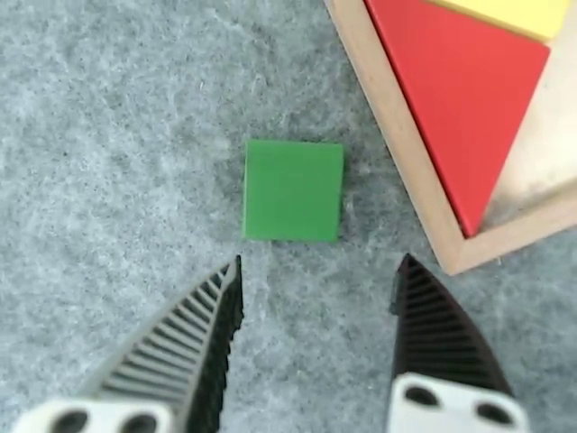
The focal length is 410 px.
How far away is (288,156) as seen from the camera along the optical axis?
0.13m

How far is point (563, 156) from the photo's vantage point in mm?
137

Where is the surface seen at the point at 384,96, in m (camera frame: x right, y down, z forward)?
(0.033, -0.038, 0.133)

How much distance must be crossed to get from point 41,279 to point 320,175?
0.356 feet

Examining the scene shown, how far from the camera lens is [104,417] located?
0.234 feet

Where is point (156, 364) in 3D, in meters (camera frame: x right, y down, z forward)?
(-0.026, 0.031, 0.086)

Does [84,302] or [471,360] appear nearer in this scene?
[471,360]

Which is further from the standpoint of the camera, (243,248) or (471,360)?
(243,248)

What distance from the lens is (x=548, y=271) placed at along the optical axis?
142 millimetres

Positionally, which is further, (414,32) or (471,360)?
(414,32)

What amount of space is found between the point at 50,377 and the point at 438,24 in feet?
0.60

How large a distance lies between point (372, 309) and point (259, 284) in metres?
0.04

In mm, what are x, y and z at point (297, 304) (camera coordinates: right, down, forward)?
(6, 33, 150)

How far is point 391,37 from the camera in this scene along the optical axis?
0.425ft

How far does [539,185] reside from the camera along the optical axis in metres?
0.14

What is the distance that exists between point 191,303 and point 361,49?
0.09 metres

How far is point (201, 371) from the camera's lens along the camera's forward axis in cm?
8.4

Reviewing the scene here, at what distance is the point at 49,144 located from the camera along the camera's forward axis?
0.473 ft

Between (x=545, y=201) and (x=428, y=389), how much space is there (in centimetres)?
9.4

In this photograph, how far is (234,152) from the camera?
143mm

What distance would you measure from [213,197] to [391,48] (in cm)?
7.7
